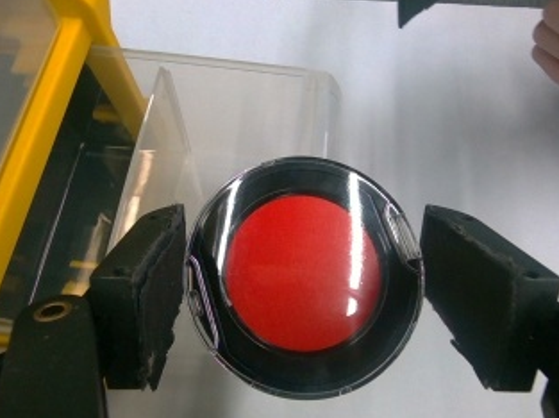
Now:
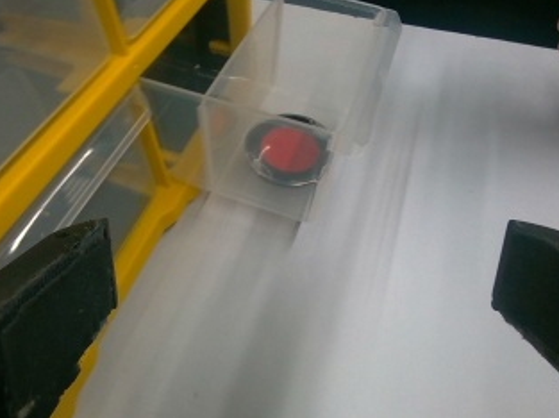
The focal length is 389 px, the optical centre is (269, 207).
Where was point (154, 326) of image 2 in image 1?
out of view
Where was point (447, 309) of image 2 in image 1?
[438, 412]
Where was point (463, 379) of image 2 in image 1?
out of view
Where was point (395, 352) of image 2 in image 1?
out of view
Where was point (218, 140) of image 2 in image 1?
hidden
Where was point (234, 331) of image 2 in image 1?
out of view
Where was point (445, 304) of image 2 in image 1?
[435, 405]
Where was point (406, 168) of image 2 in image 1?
hidden
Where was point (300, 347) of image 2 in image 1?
out of view
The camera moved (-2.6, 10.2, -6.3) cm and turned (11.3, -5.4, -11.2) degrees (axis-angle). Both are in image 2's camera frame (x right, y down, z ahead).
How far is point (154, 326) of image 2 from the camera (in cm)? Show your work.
In image 1: out of view, so can't triangulate
Estimated depth ~ 22.5 cm
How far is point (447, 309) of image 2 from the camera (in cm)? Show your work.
In image 1: (438, 412)
Lens distortion: small
Corrected for the turn = (438, 412) rotated by (-11.3, 5.4, 11.2) degrees = (453, 577)
Disparity in y = 577 - 309 = 268 px
Pixels from centre = 577 - 207 = 370 px
Depth = (focal length * move down - pixels from centre * move ahead) / disparity = (389 * 10.2 - 370 * (-6.3)) / 268 = (3967.8 - (-2331)) / 268 = 6298.8 / 268 = 23.5 cm
